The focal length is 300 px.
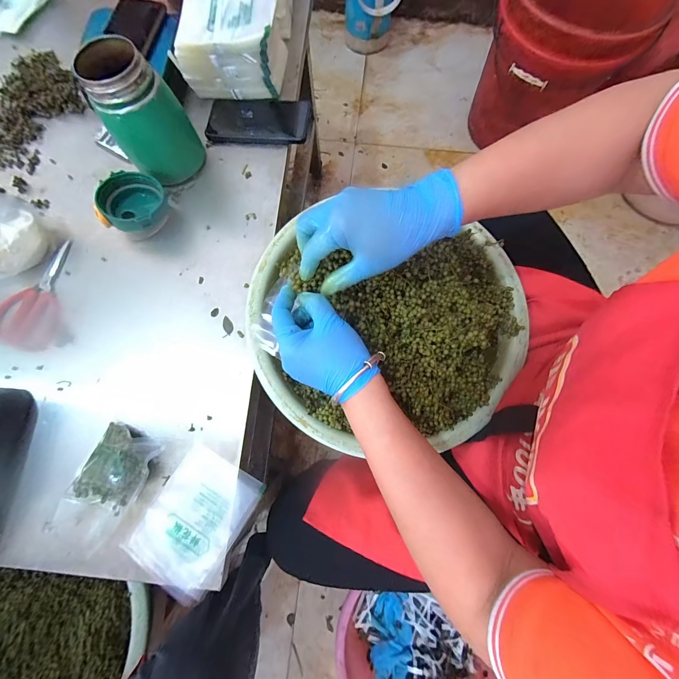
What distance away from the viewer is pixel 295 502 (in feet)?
1.608

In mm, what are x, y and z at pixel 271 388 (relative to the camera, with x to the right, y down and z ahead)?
(-89, 64, 397)

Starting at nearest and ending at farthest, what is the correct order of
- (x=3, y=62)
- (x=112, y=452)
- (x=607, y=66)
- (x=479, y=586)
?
(x=479, y=586) < (x=112, y=452) < (x=3, y=62) < (x=607, y=66)

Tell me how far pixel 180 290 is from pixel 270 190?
205 mm

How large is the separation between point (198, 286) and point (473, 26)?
1.450m

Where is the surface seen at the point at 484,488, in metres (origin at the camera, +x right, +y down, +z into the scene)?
(0.174, 0.179, 0.365)

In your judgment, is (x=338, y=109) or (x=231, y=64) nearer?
(x=231, y=64)

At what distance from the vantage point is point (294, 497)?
1.623ft

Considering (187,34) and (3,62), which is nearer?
(187,34)

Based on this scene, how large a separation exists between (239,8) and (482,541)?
0.727 m

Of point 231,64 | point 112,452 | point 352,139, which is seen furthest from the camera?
point 352,139

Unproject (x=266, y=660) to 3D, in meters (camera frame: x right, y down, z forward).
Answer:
(-0.166, 0.734, 0.697)

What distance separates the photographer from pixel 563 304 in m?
0.425

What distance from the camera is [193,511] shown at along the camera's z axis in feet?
1.238

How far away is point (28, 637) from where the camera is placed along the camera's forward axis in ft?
1.619

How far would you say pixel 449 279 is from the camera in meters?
0.347

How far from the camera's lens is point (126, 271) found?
1.491ft

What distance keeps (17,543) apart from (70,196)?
1.601 feet

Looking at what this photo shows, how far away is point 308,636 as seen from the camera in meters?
0.726

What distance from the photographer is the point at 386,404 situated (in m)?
0.273

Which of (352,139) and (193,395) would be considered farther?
(352,139)

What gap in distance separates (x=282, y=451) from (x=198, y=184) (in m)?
0.655

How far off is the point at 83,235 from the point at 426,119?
1088 millimetres
